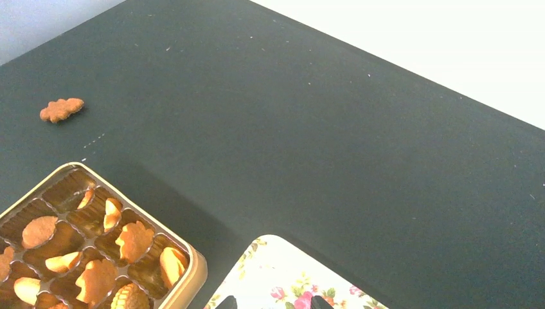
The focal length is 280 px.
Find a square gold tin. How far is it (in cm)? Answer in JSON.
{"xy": [53, 199], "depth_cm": 28.2}
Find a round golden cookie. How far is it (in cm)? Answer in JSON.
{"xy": [38, 231], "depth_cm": 26.9}
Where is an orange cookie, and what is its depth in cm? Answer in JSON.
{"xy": [135, 238], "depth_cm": 26.3}
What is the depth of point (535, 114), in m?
0.369
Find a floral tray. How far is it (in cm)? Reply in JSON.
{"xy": [277, 277], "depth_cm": 27.1}
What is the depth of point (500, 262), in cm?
27.6
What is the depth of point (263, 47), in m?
0.464
